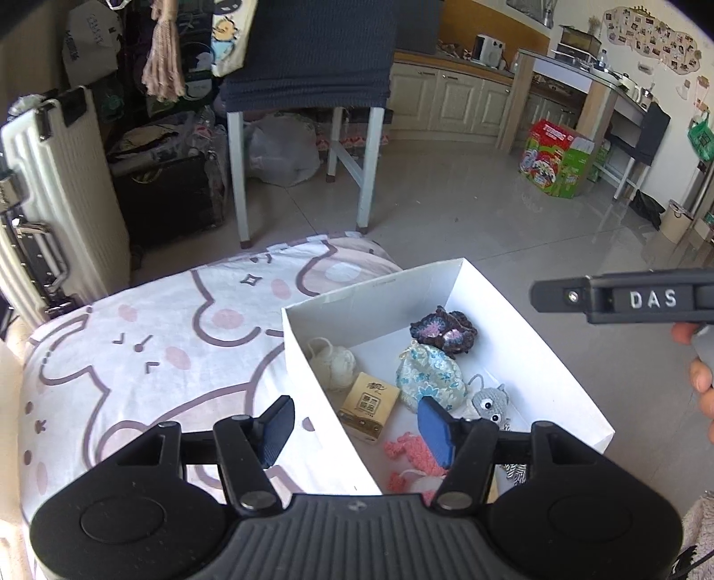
Prompt: Estimate the distance between the camera and the cartoon-print sheet at x=156, y=339. Answer in cm. No need to be exact. Answer in a sentence.
Response: The estimated depth of the cartoon-print sheet at x=156, y=339 from the camera is 43 cm.

Prompt: How far into the scene is the cream yarn ball at x=336, y=360, counting from the camera, in cm? No need to be exact. Answer in a sentence.
Response: The cream yarn ball at x=336, y=360 sits 39 cm from the camera.

Prompt: Which has the larger distance to the camera, the white box at x=313, y=379 or the grey knitted toy at x=490, y=400? Answer in a sentence.
Response: Measured from the camera, the farther of the white box at x=313, y=379 and the grey knitted toy at x=490, y=400 is the grey knitted toy.

Prompt: Report the depth value at the tan tissue packet at x=369, y=407. Answer in cm. No need to be exact. Answer in a sentence.
Response: From where the picture was taken, the tan tissue packet at x=369, y=407 is about 37 cm away.

Prompt: Would the point at x=450, y=354 be farther from the viewpoint than the point at x=318, y=240? (yes/no)
Response: no

Prompt: camera to the point at x=330, y=150 distance pls
Answer in cm. No need to be exact. Answer in a sentence.
Response: The point at x=330, y=150 appears at a camera distance of 107 cm.

Prompt: Taking depth into account, what's the distance between the white box at x=313, y=379 and the cream yarn ball at x=336, y=360, in cm? No need to be exact. Answer in a sentence.
Response: A string stretched from the white box at x=313, y=379 to the cream yarn ball at x=336, y=360 would measure 10 cm.

Prompt: Using depth, how far is the grey knitted toy at x=490, y=400 from the cartoon-print sheet at x=156, y=339, in cm? No need to be exact. Answer in a sentence.
Response: The estimated distance from the cartoon-print sheet at x=156, y=339 to the grey knitted toy at x=490, y=400 is 47 cm.

